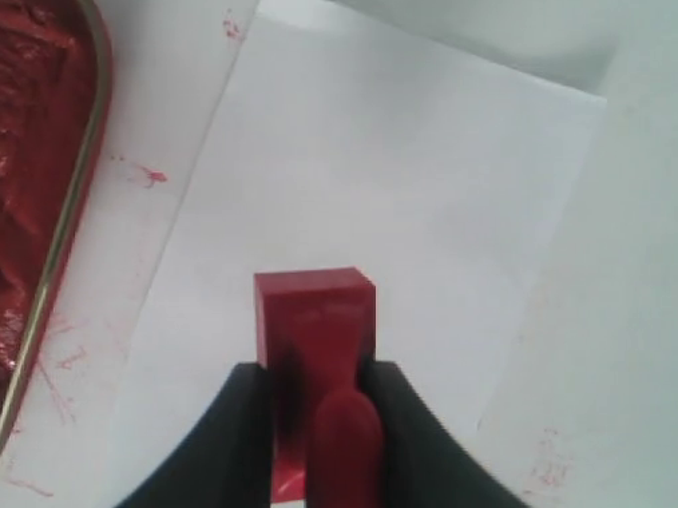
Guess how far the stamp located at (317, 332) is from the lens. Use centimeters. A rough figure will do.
Estimated at 11 cm.
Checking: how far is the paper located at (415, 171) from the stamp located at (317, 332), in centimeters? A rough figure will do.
Just about 7 cm.
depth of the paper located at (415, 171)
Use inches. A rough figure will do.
Roughly 7 in from the viewpoint.
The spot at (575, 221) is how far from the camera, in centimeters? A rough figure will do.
The spot at (575, 221) sits about 18 cm away.
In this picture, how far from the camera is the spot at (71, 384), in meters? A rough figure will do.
I'd say 0.16 m.
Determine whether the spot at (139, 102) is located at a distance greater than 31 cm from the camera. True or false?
False
